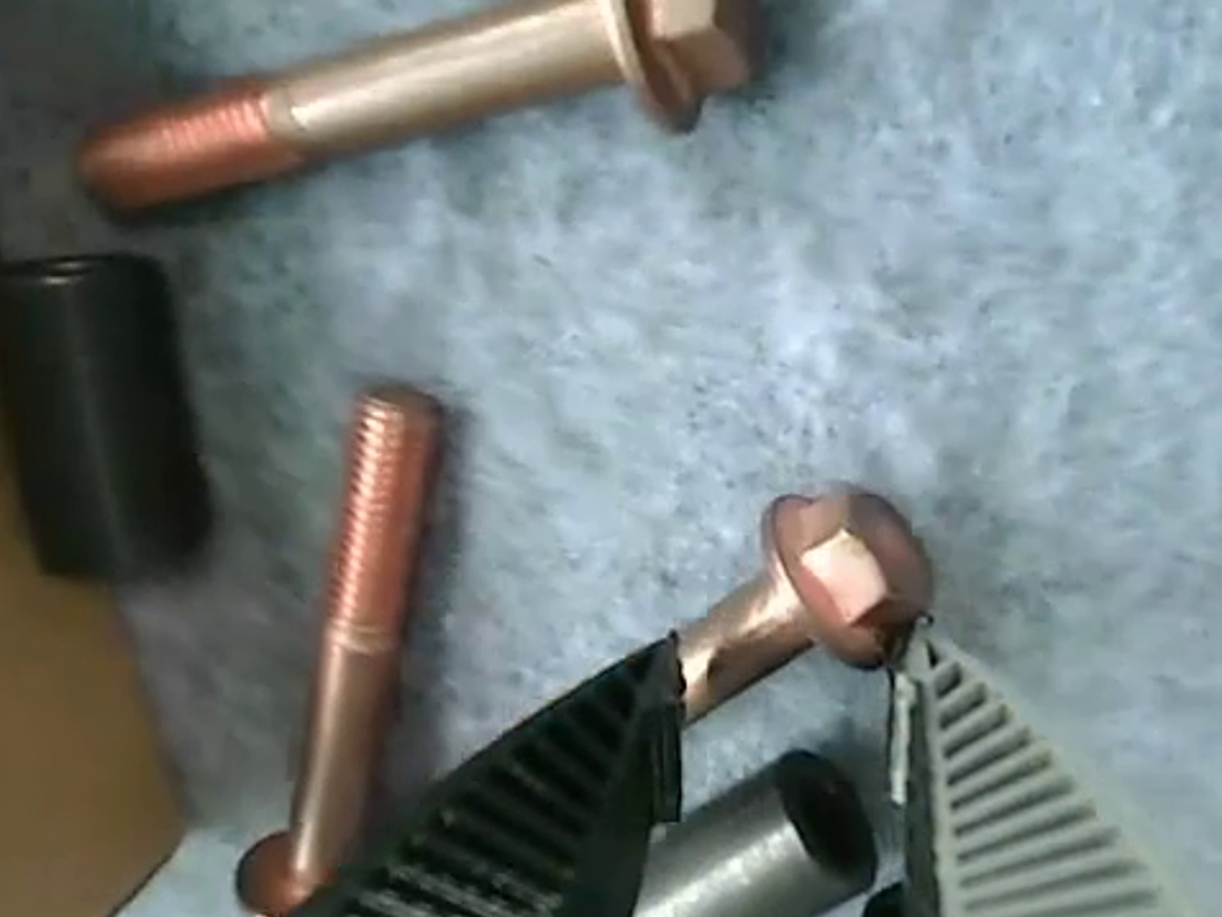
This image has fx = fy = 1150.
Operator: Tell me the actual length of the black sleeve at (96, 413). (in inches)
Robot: 1.4 in
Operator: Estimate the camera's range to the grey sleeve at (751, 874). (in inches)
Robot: 5.3 in
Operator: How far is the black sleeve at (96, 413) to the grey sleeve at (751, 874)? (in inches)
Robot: 3.5 in
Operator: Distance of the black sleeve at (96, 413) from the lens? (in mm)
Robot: 127 mm
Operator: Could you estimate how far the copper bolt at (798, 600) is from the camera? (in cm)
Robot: 12.1 cm
